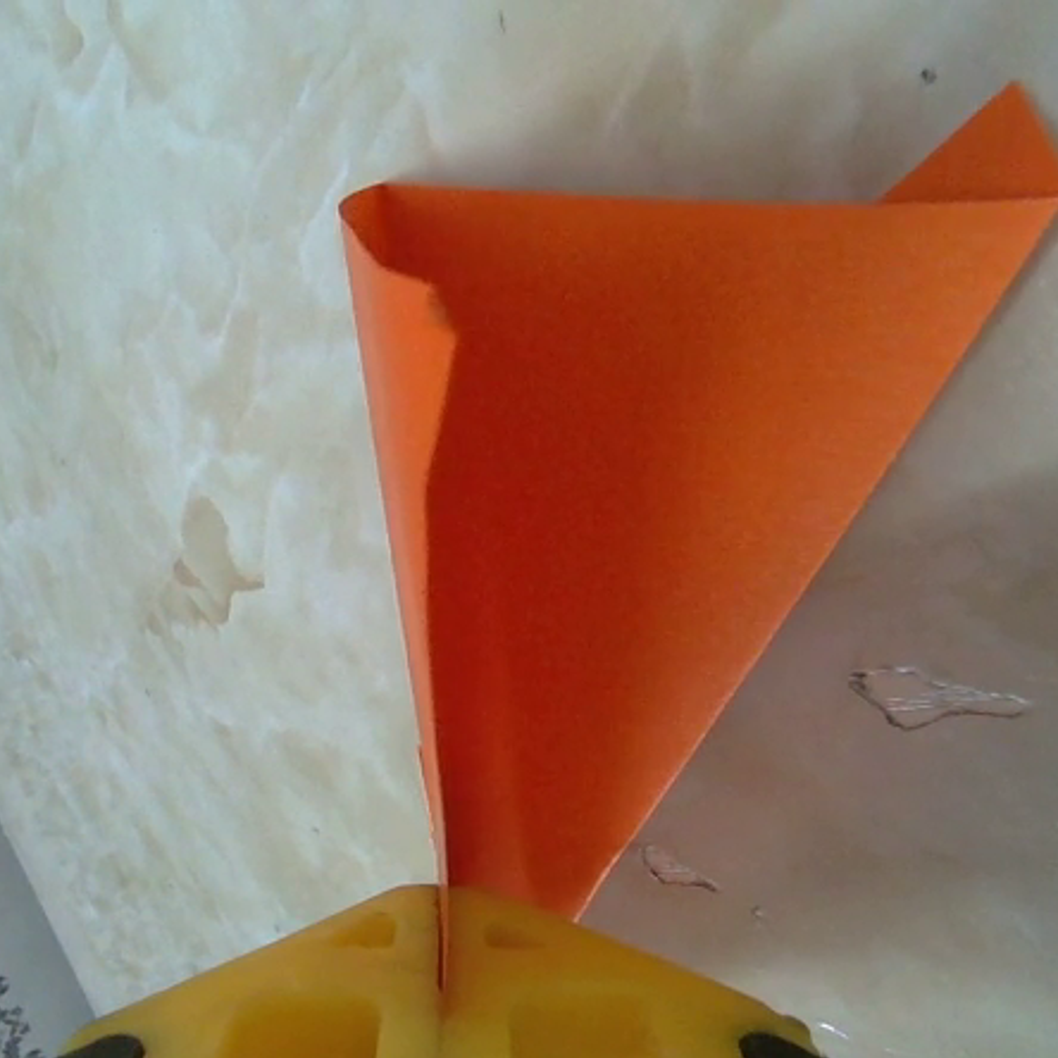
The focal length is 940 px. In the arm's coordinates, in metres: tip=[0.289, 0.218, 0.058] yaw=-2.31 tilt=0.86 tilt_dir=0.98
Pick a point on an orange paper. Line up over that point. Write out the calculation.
Orange paper: at (644, 403)
Spot straight below the gripper: (671, 759)
Error right in the image ≈ -0.011 m
Error up in the image ≈ 0.042 m
Image right, in the arm's axes = (cos(yaw), sin(yaw)) = (cos(-2.31), sin(-2.31)) = (-0.674, -0.739)
Image up, in the arm's axes = (-sin(yaw), cos(yaw)) = (0.739, -0.674)
Move = error right × image right + error up × image up = -0.011 × (-0.674, -0.739) + 0.042 × (0.739, -0.674) = (0.038, -0.020) m
Target = tip + move = (0.289, 0.218) + (0.038, -0.020) = (0.327, 0.198) m
Length of the move = √(0.038² + (-0.020)²) = 0.043 m
Lined up before moving (within 0.02 m)? 0.043 ≥ 0.02, so no
